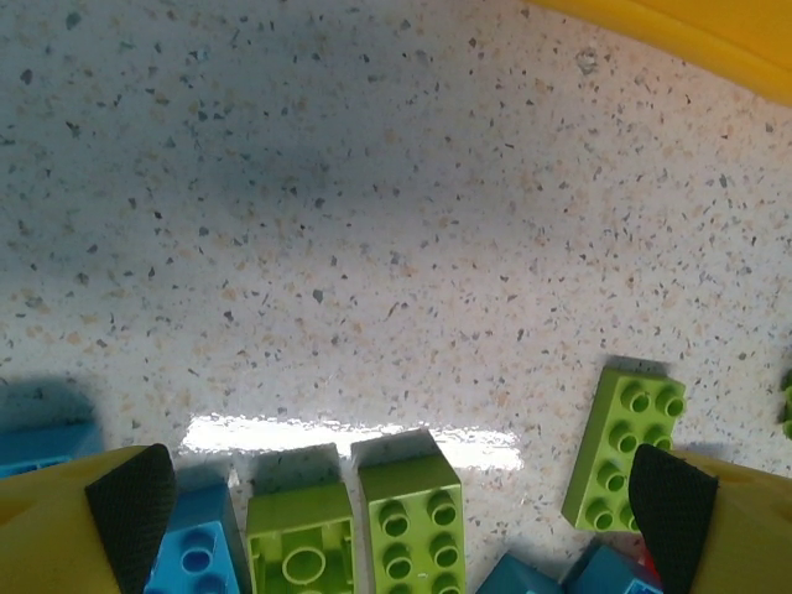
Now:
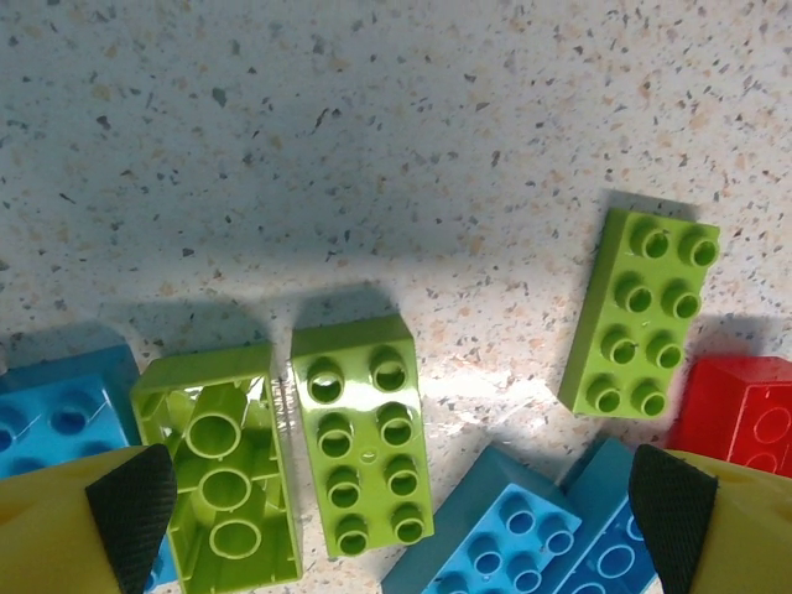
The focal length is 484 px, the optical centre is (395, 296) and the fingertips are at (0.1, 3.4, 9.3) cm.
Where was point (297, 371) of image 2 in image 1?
[372, 511]
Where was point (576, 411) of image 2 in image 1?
[577, 526]
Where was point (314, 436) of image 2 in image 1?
[382, 561]
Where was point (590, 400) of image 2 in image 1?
[590, 519]
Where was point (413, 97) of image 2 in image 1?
[462, 292]
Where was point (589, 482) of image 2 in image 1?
[587, 581]
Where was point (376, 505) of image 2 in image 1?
out of view
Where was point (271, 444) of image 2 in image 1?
[349, 571]
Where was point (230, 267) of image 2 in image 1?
[314, 421]
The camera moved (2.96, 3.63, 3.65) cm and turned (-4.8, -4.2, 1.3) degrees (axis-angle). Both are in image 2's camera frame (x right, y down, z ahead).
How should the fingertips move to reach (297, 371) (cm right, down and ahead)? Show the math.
Same point in image 1: (372, 511)
Lens distortion: small
Corrected for the turn = (372, 511) rotated by (4.8, 4.2, -1.3) degrees = (412, 464)
Disparity in x = 412 - 297 = 115 px
Pixels from centre = 412 - 395 = 17 px
Depth = (focal length * move right - pixels from centre * move ahead) / disparity = (484 * 2.96 - 17 * 3.65) / 115 = (1432.64 - 62.05) / 115 = 1370.59 / 115 = 11.9 cm
Right of the camera = (x - centre x) * depth / focal length = (297 - 395) * 11.9 / 484 = -2.4 cm
Down from the camera = (y - centre y) * depth / focal length = (371 - 296) * 11.9 / 484 = 1.8 cm
From the fingertips = (right, down, depth) - fingertips = (-2.4, 1.8, 11.9) - (0.1, 3.4, 9.3) = (-2.5, -1.6, 2.6) cm
Would the fingertips close on that exact spot? no
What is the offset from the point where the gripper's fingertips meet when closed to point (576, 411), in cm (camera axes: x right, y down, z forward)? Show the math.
Same point in image 1: (577, 526)
Lens distortion: small
Corrected for the turn = (577, 526) rotated by (4.8, 4.2, -1.3) degrees = (616, 480)
Disparity in y = 480 - 411 = 69 px
Pixels from centre = 480 - 296 = 184 px
Depth = (focal length * move down - pixels from centre * move ahead) / disparity = (484 * 3.63 - 184 * 3.65) / 69 = (1756.92 - 671.6) / 69 = 1085.32 / 69 = 15.7 cm
Right of the camera = (x - centre x) * depth / focal length = (576 - 395) * 15.7 / 484 = 5.9 cm
Down from the camera = (y - centre y) * depth / focal length = (411 - 296) * 15.7 / 484 = 3.7 cm
From the fingertips = (right, down, depth) - fingertips = (5.9, 3.7, 15.7) - (0.1, 3.4, 9.3) = (5.8, 0.3, 6.4) cm
Would the fingertips close on that exact spot? no
